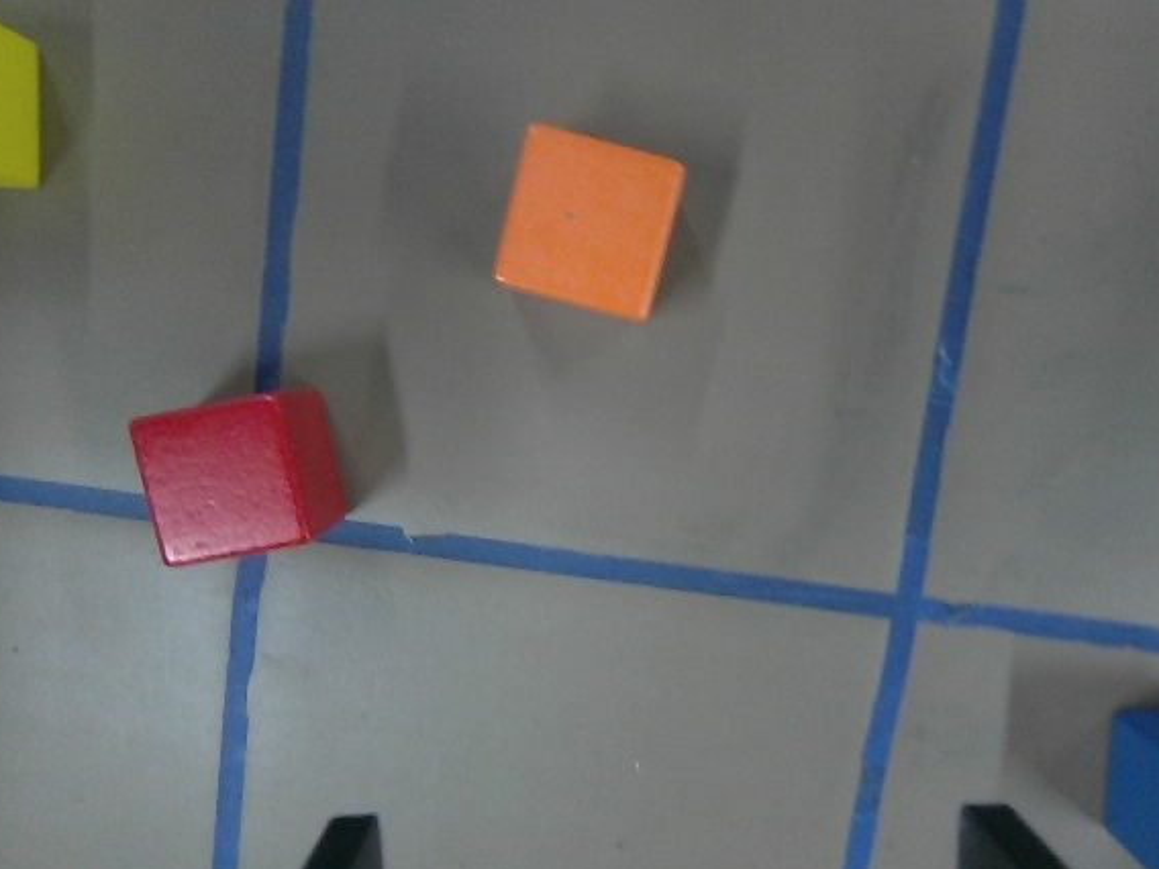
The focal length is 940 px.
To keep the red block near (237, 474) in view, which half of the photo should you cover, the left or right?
Right.
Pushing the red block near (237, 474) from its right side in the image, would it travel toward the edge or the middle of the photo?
The edge.
